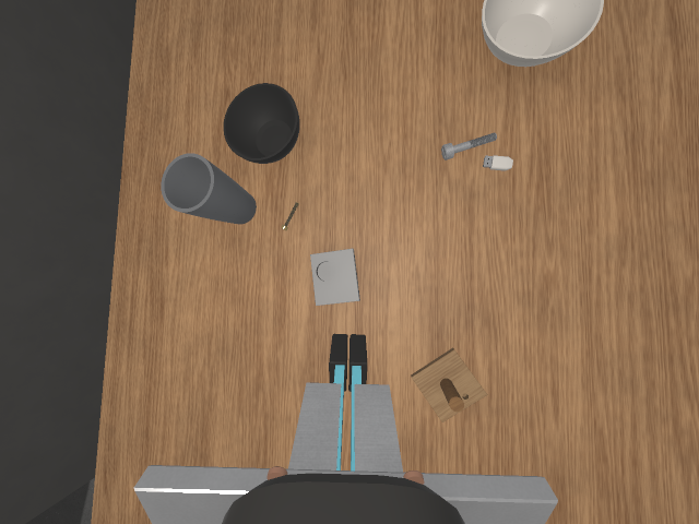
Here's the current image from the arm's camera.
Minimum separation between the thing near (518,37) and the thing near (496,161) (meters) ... 0.10 metres
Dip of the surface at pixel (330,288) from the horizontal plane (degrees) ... 0 degrees
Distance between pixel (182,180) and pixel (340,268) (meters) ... 0.22 metres
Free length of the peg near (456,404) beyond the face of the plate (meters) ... 0.05 metres
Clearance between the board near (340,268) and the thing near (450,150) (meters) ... 0.17 metres
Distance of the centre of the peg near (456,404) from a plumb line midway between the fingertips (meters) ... 0.13 metres
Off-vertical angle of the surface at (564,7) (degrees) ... 42 degrees
